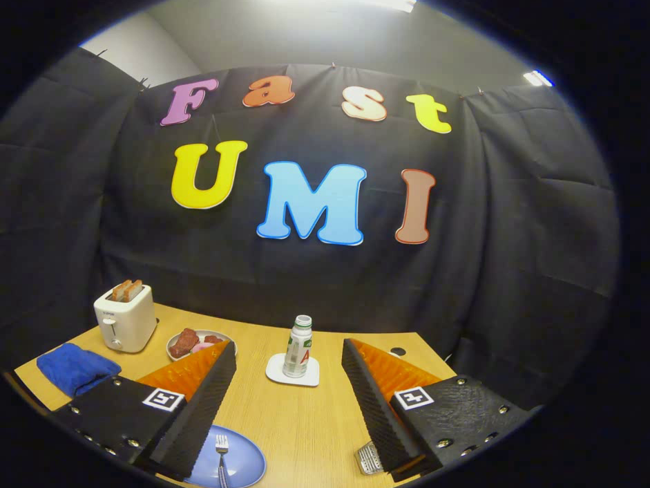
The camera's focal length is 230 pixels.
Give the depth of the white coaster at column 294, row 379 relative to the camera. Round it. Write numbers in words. forty-six centimetres
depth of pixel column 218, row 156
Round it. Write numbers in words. sixty-nine centimetres
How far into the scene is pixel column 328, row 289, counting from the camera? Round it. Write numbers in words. seventy-five centimetres
